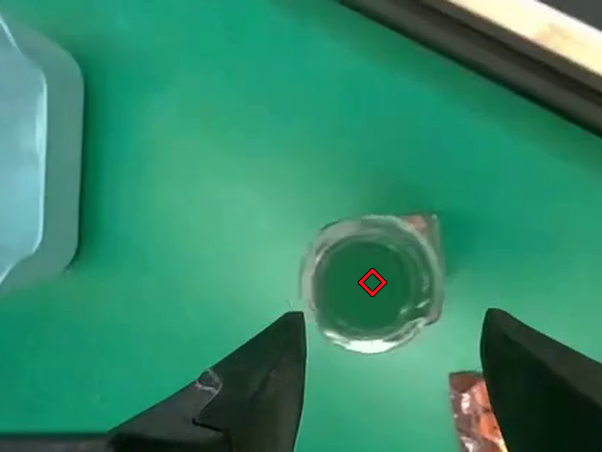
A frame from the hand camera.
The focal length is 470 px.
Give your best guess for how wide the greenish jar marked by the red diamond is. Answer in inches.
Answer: 1.8 inches
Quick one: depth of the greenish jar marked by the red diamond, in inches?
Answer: 5.8 inches
